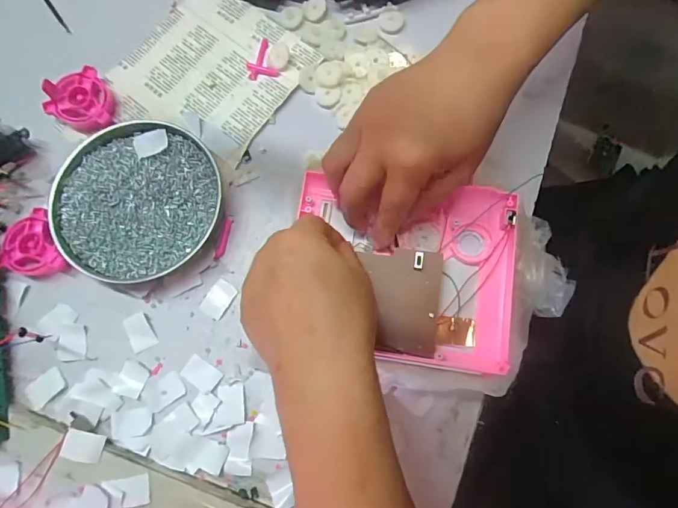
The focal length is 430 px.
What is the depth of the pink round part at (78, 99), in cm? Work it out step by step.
Endpoints: (42, 103), (116, 103)
Physical span ≈ 6.5 cm
Span in the image = 116 - 42 = 74 px
Depth = focal length × physical span / span in the image = 430 × 6.5 / 74 = 37.8 cm
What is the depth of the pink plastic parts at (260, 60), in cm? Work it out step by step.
Endpoints: (261, 38), (276, 77)
Physical span ≈ 3.8 cm
Span in the image = √((276 - 261)² + (77 - 38)²) = 42 px
Depth = focal length × physical span / span in the image = 430 × 3.8 / 42 = 38.9 cm
